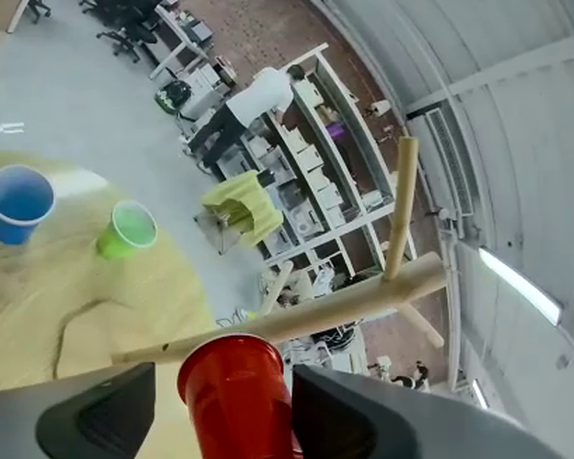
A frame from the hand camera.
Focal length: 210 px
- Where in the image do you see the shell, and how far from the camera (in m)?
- Not found
